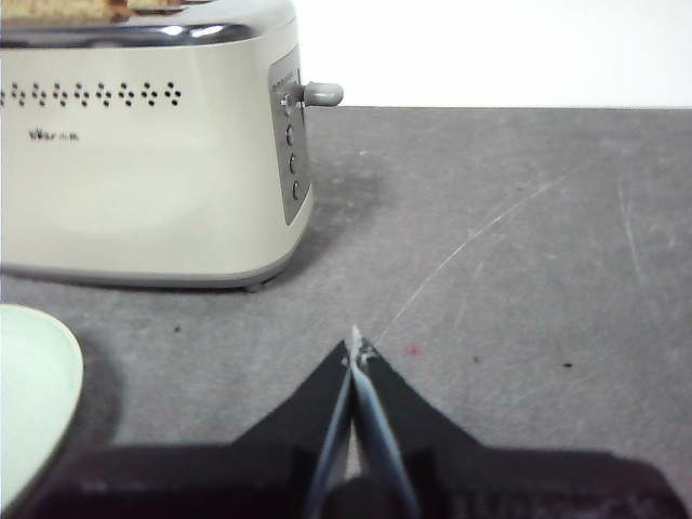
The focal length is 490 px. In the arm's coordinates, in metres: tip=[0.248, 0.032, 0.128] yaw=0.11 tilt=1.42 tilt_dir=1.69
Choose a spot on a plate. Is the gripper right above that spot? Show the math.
Plate: pixel (41, 362)
Where the gripper would land: below the picture
Error right in the picture ~ -0.180 m
Error up in the picture ~ 0.109 m
Picture right, in the arm's axes = (cos(yaw), sin(yaw)) = (cos(0.11), sin(0.11)) = (0.994, 0.110)
Picture up, in the arm's axes = (-sin(yaw), cos(yaw)) = (-0.110, 0.994)
Move = error right * picture right + error up * picture up = -0.180 * (0.994, 0.110) + 0.109 * (-0.110, 0.994) = (-0.191, 0.089) m
Target = tip + move = (0.248, 0.032) + (-0.191, 0.089) = (0.057, 0.121) m
Distance to move = sqrt((-0.191)**2 + 0.089**2) = 0.211 m
Lined up (within 0.02 m)? 0.211 >= 0.02, so no
